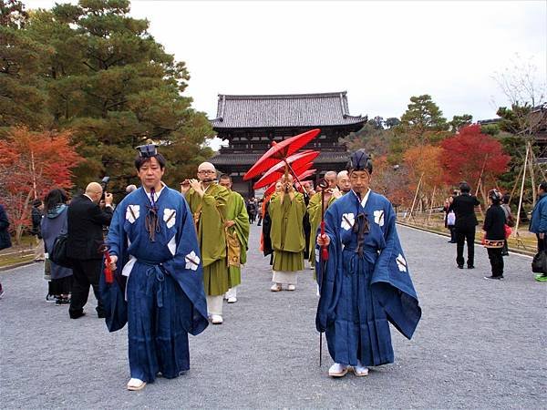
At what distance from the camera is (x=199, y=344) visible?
17.2 ft

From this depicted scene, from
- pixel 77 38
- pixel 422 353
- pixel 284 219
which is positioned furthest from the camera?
pixel 77 38

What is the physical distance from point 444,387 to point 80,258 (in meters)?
4.74

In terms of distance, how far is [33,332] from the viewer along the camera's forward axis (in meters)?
5.98

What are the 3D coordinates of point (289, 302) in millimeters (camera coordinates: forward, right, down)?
(7629, 245, 1492)

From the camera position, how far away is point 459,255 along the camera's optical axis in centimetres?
1120

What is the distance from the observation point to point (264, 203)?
1042 centimetres

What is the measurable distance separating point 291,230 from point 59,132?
15.0 metres

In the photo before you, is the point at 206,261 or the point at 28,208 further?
the point at 28,208

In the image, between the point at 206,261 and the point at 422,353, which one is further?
the point at 206,261

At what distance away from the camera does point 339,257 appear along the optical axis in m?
4.29

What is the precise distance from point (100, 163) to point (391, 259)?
1856 cm

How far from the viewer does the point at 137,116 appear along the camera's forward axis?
22.4m

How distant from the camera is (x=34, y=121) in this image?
53.8 ft

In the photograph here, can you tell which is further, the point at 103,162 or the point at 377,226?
the point at 103,162

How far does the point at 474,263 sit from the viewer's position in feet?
38.4

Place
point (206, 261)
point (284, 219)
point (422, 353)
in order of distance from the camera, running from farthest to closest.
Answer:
point (284, 219) → point (206, 261) → point (422, 353)

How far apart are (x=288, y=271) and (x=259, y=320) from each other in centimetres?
243

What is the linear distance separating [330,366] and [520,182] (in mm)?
22474

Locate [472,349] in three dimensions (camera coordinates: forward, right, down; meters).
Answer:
(4.93, 1.98, 1.43)

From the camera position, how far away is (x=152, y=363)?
4074 mm

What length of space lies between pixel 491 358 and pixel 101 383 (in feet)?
11.5

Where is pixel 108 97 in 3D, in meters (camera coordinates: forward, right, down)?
(22.20, -7.36, -4.79)
